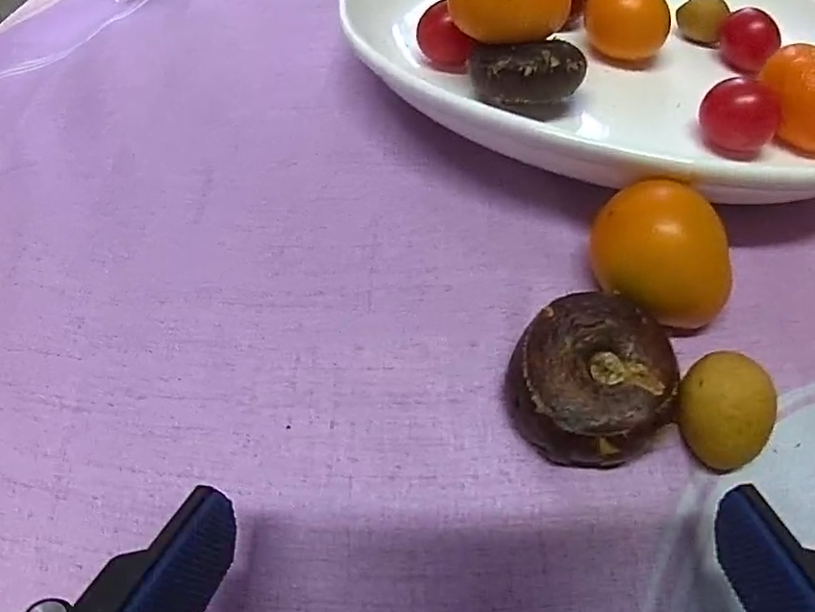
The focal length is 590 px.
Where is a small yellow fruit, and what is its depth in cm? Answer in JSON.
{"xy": [725, 392], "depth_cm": 12.8}
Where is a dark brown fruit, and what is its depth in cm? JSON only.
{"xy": [591, 383], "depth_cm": 13.1}
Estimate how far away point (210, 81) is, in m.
0.231
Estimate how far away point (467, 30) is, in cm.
18.6
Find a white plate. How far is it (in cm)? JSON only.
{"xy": [629, 122], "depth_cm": 20.8}
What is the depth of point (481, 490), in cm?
13.3
